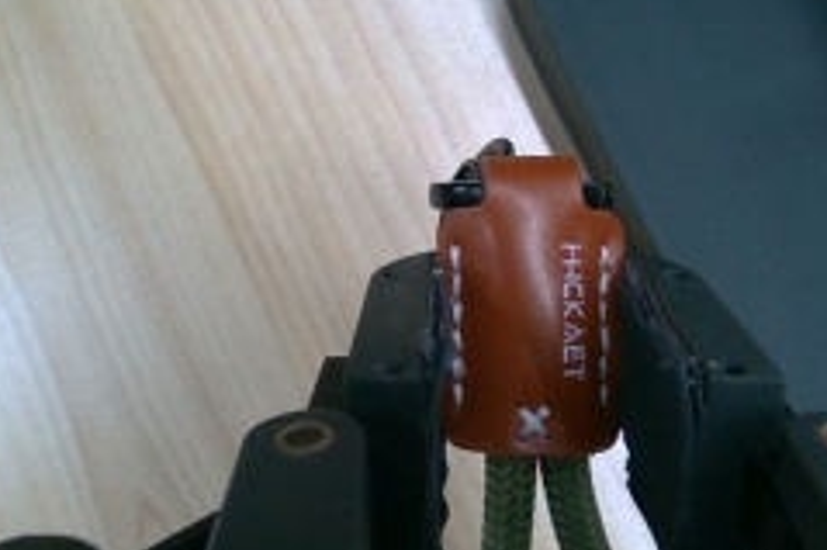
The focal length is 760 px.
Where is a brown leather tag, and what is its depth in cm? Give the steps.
Position in the image: (531, 313)
Opposite edges: (444, 306), (621, 306)
Apparent size = 621 − 444 = 177 px
True size ≈ 2.1 cm
Distance from the camera = focal length × true size ÷ apparent size = 760 × 2.1 ÷ 177 = 9.0 cm
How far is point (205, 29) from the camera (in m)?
0.24
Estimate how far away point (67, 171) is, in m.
0.23
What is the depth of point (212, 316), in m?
0.23
